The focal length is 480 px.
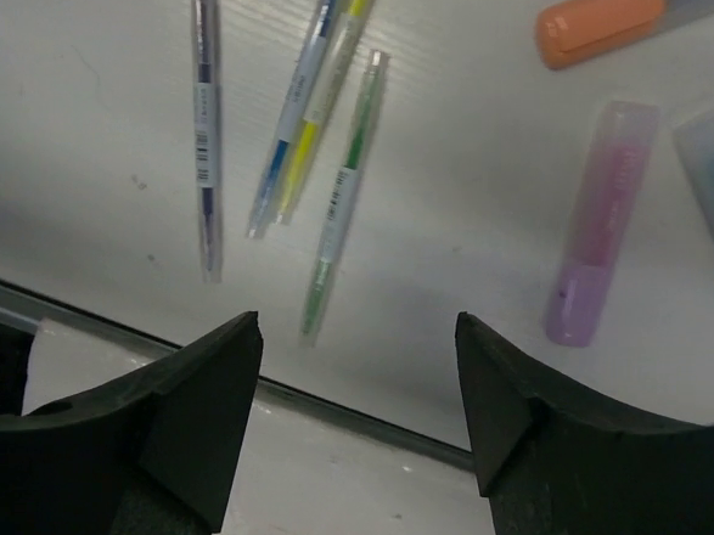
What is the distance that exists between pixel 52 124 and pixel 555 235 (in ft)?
0.835

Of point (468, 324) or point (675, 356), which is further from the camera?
point (675, 356)

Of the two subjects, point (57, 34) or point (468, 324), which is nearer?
point (468, 324)

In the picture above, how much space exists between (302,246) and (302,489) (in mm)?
153

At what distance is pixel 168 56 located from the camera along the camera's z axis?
0.734 feet

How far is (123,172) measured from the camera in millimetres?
245

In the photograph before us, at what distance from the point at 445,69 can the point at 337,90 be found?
5.0 cm

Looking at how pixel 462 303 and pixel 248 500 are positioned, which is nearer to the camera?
pixel 462 303

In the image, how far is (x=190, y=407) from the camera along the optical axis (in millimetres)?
95

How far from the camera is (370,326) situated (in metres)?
0.256

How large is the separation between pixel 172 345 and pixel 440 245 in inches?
6.41

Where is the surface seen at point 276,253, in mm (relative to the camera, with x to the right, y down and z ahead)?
(-41, -7, 249)

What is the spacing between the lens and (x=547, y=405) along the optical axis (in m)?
0.077

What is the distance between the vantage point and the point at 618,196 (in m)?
0.208

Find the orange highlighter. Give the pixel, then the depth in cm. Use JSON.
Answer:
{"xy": [608, 20], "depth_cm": 18.3}

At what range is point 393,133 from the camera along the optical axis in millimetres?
222

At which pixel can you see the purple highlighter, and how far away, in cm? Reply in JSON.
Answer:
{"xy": [599, 238], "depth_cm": 21.5}

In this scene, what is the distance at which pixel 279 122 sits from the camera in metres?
0.227

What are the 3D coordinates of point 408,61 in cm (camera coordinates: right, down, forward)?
(2.3, -9.2, 21.2)
